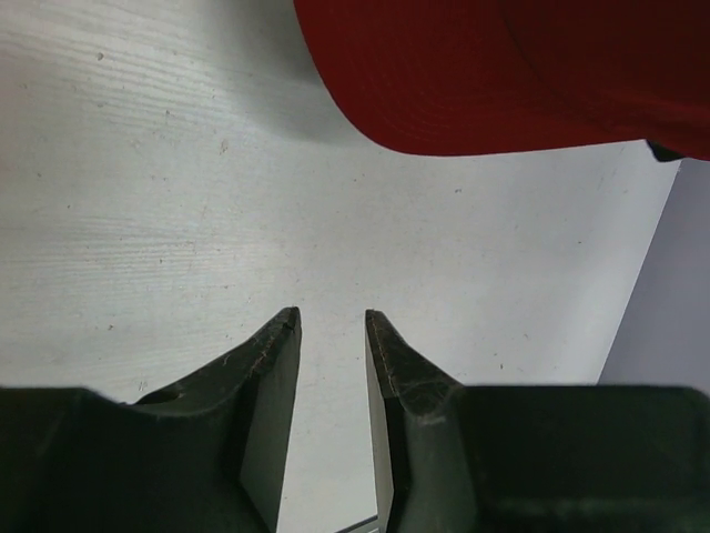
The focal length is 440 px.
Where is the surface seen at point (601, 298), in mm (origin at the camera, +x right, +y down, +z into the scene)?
(342, 37, 579)

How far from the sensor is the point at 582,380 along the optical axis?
2.093 feet

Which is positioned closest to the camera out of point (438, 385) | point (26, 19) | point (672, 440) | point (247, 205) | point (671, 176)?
point (672, 440)

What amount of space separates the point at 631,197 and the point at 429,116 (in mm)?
457

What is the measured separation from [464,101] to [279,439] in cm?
15.1

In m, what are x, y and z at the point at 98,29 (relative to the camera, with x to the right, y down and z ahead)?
(-0.112, -0.109, 0.194)

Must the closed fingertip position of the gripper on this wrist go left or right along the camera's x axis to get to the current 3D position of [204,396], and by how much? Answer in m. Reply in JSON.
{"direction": "left", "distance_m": 0.019}

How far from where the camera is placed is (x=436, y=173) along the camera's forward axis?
33.8 cm

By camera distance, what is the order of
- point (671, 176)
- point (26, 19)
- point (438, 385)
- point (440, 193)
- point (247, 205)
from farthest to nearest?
point (671, 176) > point (440, 193) > point (247, 205) > point (26, 19) > point (438, 385)

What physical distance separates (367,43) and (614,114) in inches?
3.93

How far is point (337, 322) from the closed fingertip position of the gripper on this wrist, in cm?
18.6

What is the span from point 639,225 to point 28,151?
646 millimetres

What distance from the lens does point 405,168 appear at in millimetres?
318

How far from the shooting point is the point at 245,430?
73 millimetres

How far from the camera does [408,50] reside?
0.173 m

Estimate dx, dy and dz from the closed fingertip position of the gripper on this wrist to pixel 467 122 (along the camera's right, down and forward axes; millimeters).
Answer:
(59, -83, 44)

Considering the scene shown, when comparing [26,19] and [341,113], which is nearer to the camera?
[26,19]

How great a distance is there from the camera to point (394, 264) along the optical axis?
34.6 cm

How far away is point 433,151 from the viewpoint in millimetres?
215

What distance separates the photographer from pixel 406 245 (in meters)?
0.346

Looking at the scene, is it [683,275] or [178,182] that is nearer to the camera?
[178,182]

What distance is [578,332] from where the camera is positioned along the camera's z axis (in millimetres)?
575

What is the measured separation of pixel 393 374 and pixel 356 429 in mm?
324

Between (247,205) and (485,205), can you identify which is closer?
(247,205)

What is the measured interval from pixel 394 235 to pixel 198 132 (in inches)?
6.40

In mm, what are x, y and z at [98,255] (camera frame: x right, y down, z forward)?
(-130, -8, 226)

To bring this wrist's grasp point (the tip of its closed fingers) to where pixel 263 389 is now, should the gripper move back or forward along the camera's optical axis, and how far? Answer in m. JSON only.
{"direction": "back", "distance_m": 0.062}
